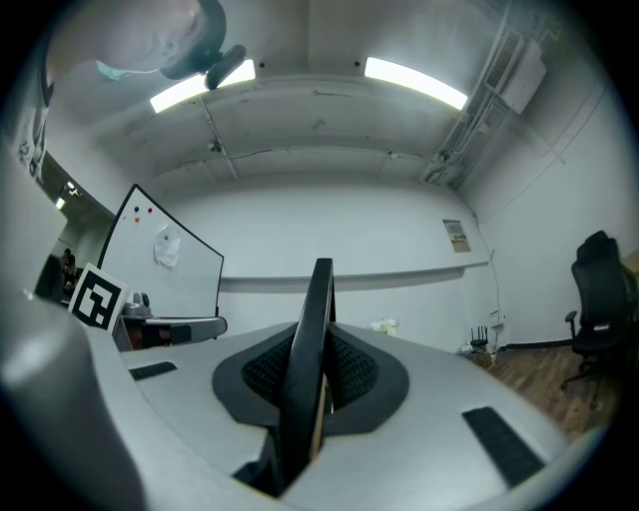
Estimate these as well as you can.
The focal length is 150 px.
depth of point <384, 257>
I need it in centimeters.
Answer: Looks like 164.1 centimeters.
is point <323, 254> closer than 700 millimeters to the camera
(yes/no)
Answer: no
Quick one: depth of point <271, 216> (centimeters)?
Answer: It's 183.3 centimeters away.
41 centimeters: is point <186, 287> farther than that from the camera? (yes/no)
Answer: yes
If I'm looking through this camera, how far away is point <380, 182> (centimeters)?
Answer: Somewhere near 213.5 centimeters.
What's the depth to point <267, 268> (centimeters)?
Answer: Close to 156.5 centimeters.
